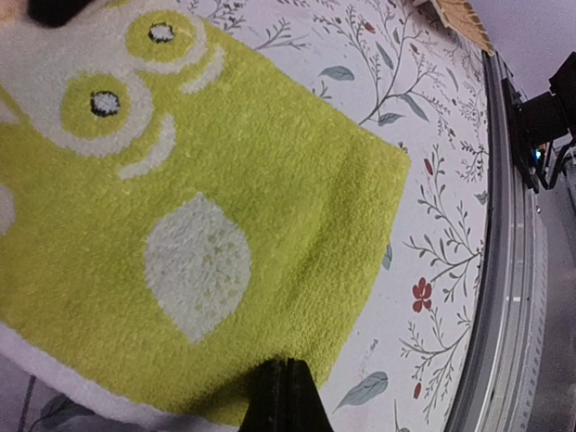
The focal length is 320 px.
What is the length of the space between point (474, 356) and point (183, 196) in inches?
9.02

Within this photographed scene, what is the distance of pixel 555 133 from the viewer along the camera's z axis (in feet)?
0.95

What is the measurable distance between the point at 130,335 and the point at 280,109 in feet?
0.29

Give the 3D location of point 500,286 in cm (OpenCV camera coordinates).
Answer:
(17.1, 5.7, 21.2)

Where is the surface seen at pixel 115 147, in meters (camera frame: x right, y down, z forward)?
(-0.048, -0.019, 0.078)

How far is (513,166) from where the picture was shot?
0.938ft

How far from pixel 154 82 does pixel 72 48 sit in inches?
1.27

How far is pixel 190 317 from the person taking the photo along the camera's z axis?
80 millimetres

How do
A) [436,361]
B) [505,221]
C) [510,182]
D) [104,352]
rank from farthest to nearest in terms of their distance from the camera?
[510,182] → [505,221] → [436,361] → [104,352]

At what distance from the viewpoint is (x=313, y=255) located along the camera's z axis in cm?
10.4

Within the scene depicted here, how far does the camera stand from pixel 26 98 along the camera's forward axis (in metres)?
0.07

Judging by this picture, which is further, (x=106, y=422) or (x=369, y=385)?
(x=369, y=385)

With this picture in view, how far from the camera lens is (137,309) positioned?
0.238 ft

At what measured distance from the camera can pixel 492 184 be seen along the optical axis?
0.803 ft

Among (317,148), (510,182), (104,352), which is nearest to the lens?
(104,352)

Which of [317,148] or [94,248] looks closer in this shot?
[94,248]

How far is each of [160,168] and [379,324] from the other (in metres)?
0.11

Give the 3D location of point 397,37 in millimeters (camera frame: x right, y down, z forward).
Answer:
(87, -141, 212)

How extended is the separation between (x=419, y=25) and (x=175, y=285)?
12.18 inches

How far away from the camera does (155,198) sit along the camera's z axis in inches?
3.22

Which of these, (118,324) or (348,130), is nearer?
(118,324)

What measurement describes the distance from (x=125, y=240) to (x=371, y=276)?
3.35 inches

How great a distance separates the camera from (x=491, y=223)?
0.755 feet
